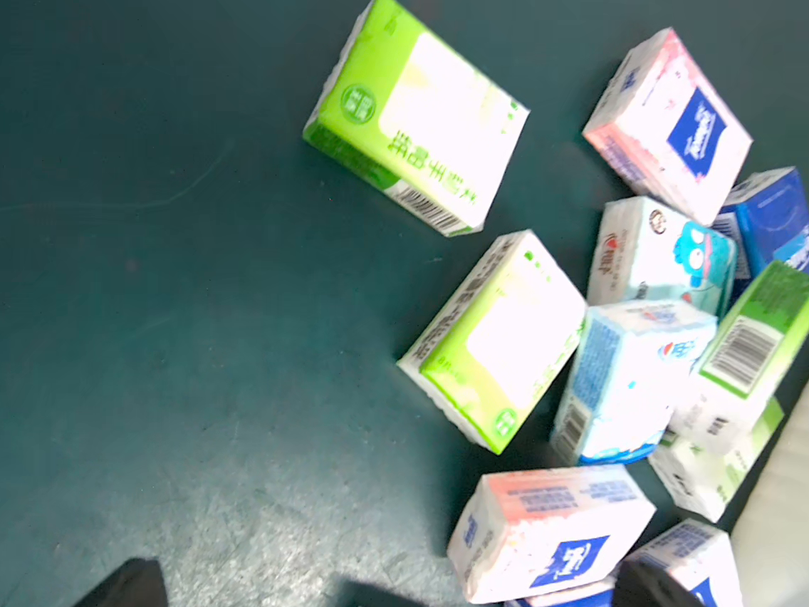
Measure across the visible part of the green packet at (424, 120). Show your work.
True size ≈ 7.1 cm
Edge pixels: (338, 61), (502, 174)
Size in pixels = √((502 - 338)² + (174 - 61)²) = 199 px
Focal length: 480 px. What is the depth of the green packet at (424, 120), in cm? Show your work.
Depth = focal length · true size / size in pixels = 480 · 7.1 / 199 = 17.1 cm
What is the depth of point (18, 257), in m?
0.154
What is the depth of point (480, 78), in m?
0.180
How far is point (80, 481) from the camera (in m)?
0.163
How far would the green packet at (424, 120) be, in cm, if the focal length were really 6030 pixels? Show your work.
Depth = focal length · true size / size in pixels = 6030 · 7.1 / 199 = 215.1 cm
